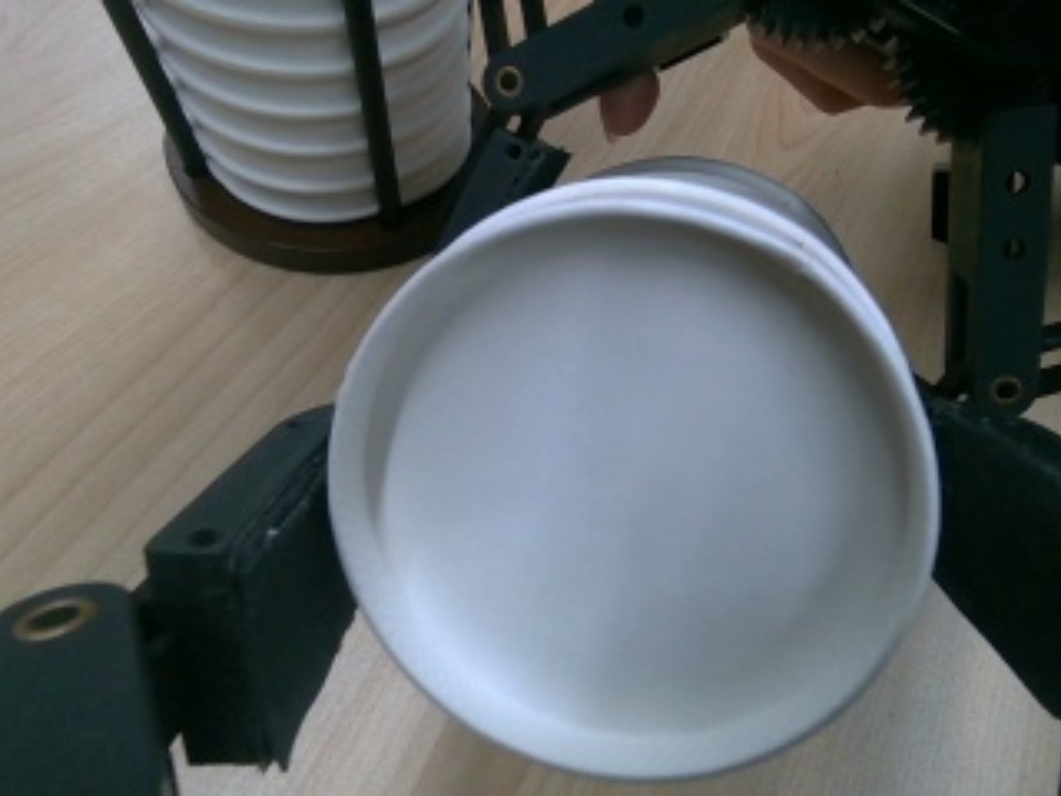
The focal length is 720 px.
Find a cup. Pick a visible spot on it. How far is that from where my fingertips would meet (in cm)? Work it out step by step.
Where the fingertips would meet: pixel (632, 446), depth ≈ 11.4 cm
Cup: pixel (631, 475), depth ≈ 7.4 cm
Forward = object depth − fingertip depth = 7.4 − 11.4 = -4.0 cm
Right of the fingertips ≈ -0.3 cm
Down from the fingertips ≈ 0.0 cm
Distance = √(forward² + right² + down²) = √((-4.0)² + (-0.3)² + 0.0²) = 4.0 cm
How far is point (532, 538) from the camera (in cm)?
7.6
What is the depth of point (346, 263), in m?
0.223
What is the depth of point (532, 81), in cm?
11.7
